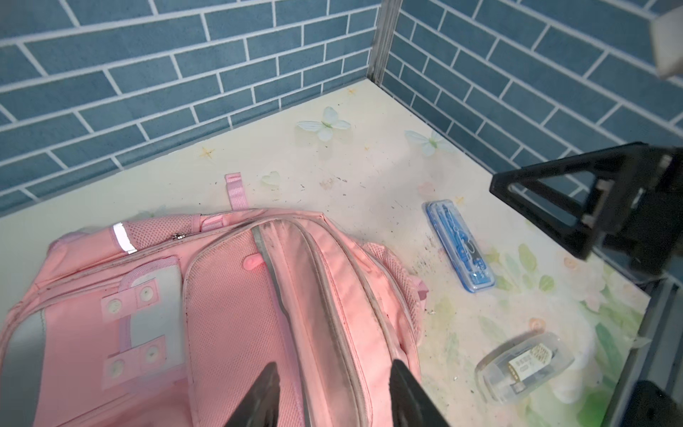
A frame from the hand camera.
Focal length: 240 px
**Question:** How much more depth does point (369, 95) have than point (235, 219)? Roughly is fine.
**Answer:** 279 millimeters

**Question:** Find which of point (297, 345) and point (319, 58) lies farther from the camera.
**Answer:** point (319, 58)

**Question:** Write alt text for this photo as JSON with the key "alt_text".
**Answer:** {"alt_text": "A pink backpack lying on a floral-patterned surface near a blue case and a clear container, with brick-patterned walls behind and black gripper parts at the edges."}

**Question:** How far is the bag near (228, 314) from me, looking through this camera? Roughly is fine.
**Answer:** 239 millimeters

**Question:** am i right that point (256, 98) is further from camera than point (153, 57)
Reply YES or NO.
**Answer:** YES

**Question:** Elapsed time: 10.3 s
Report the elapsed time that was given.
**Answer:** 10.3 s

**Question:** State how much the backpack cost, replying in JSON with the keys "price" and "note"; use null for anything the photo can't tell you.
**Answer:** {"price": null, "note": "The photo doesn't show what the backpack cost."}

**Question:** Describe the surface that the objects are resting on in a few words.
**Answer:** A pale surface with a floral and butterfly pattern

